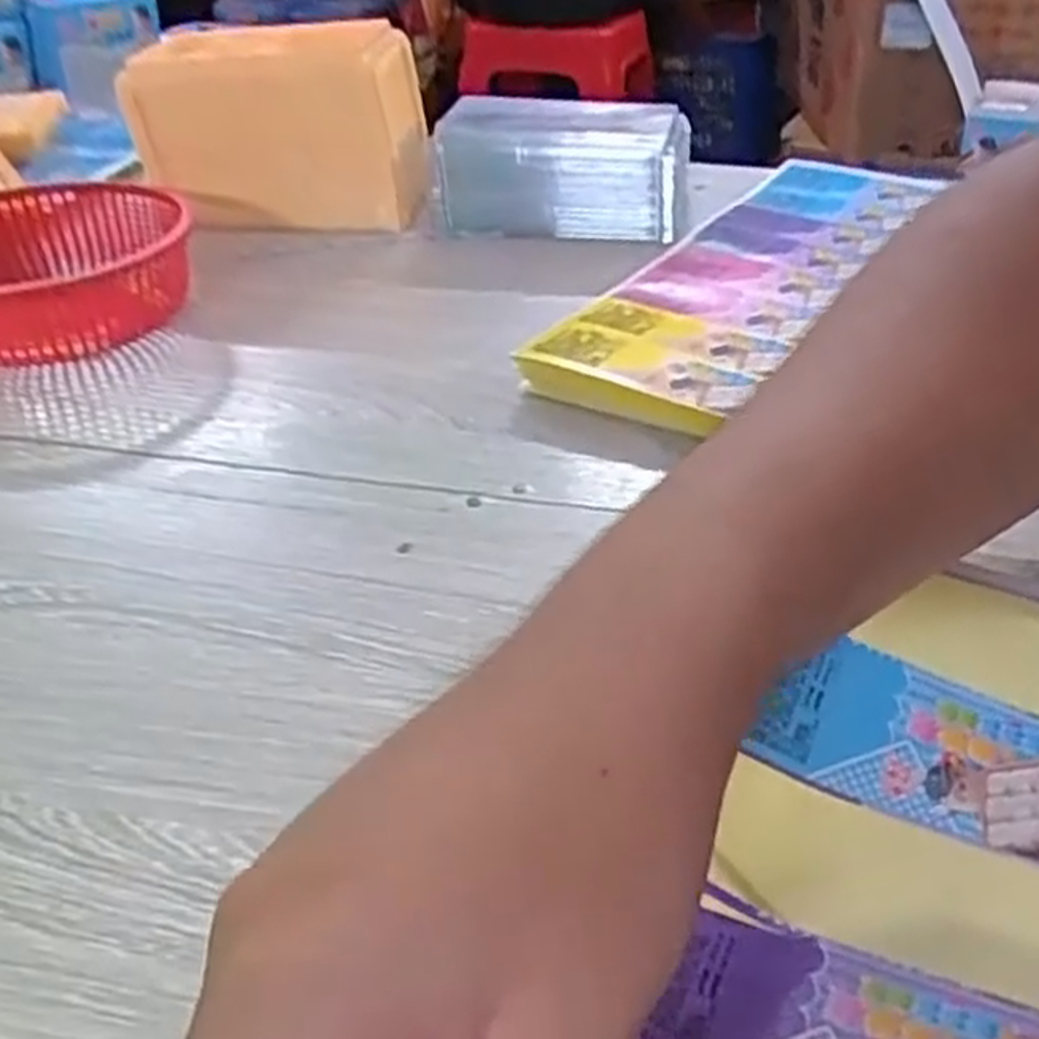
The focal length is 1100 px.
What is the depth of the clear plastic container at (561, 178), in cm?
62.7
